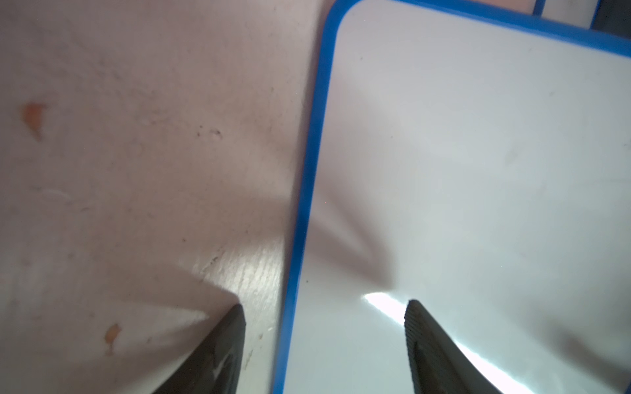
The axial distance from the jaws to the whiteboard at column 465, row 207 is 2.0 cm.
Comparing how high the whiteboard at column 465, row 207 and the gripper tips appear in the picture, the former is higher.
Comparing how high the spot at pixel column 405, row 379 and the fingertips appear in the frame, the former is lower.
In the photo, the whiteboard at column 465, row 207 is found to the right of the gripper.
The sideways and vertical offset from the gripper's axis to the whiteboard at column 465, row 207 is 6.4 cm to the right and 4.0 cm up.
